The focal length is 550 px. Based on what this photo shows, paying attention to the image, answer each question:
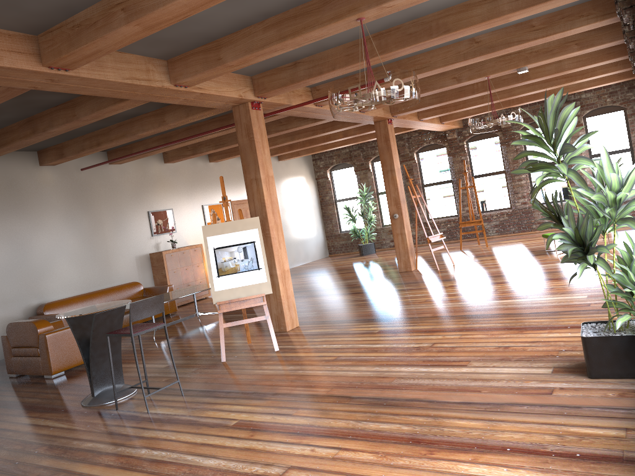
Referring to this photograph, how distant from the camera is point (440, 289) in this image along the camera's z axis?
8.44 meters

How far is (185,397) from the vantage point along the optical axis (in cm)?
513

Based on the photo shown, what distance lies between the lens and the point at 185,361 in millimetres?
6556

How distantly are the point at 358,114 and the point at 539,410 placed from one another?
297 centimetres

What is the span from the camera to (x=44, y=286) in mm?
9581

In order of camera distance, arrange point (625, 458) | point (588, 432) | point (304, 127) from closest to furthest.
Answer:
point (625, 458) < point (588, 432) < point (304, 127)

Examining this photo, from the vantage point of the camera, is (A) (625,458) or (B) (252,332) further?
(B) (252,332)

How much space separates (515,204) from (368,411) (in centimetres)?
1166

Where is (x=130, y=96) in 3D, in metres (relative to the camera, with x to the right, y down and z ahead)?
(-2.03, -1.27, 5.98)

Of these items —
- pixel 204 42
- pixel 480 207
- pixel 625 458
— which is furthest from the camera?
pixel 480 207

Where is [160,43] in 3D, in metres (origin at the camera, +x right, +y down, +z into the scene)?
(-1.54, -1.66, 5.39)

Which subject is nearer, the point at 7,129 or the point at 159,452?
the point at 159,452

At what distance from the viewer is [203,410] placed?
15.3ft

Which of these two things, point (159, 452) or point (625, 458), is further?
point (159, 452)

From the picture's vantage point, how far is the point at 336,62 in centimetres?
651

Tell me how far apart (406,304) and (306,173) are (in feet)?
32.4

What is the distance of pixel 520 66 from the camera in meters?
8.20

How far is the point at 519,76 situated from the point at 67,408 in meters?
8.48

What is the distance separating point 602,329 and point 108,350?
4.21m

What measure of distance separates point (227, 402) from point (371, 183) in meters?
12.4

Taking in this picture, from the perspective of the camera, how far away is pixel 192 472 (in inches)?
138

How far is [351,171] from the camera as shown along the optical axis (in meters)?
17.2

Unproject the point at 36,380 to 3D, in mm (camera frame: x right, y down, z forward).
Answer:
(-3525, 2107, 6901)
